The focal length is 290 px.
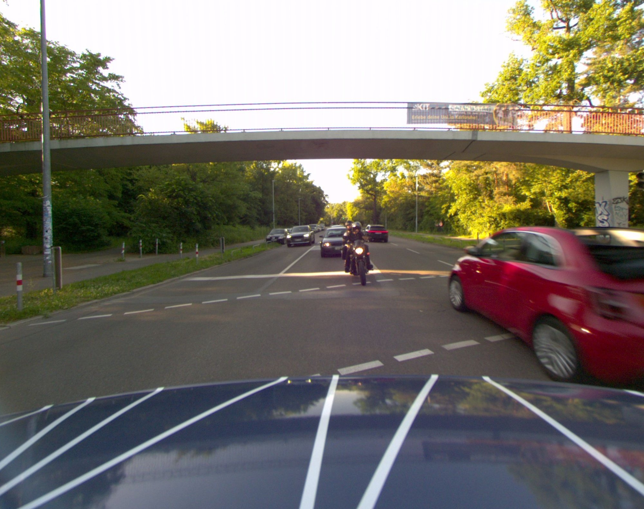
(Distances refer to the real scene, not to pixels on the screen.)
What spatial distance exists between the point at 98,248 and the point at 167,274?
1492cm

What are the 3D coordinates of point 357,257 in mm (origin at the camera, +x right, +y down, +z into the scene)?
(937, 68, 7667)

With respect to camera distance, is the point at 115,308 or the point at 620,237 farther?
the point at 620,237

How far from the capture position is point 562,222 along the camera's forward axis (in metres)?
22.2

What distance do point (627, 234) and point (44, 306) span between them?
26207 mm

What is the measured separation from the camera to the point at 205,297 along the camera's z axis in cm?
755

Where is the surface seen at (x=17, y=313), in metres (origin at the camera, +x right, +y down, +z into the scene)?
(-5.62, 1.06, 5.84)

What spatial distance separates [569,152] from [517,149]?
252 cm

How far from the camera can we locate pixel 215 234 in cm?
2279

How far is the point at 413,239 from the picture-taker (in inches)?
1131

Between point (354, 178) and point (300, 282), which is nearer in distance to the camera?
point (300, 282)

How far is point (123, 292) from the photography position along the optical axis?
8.20 metres

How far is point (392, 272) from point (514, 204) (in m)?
19.7

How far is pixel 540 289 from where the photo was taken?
292 cm

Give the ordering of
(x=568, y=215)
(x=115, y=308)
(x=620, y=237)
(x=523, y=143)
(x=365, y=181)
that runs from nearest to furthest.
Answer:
(x=115, y=308) → (x=523, y=143) → (x=620, y=237) → (x=568, y=215) → (x=365, y=181)

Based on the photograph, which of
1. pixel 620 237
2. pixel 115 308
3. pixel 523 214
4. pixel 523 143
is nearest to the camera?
pixel 115 308

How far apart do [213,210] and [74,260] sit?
311 inches

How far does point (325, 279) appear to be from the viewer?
360 inches

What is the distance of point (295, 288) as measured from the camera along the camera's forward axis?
8016 mm

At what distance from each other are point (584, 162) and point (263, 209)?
37152mm

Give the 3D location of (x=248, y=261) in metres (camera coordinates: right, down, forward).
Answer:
(-3.65, 0.34, 15.06)

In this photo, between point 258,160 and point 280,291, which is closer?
point 280,291

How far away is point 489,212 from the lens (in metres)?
24.8
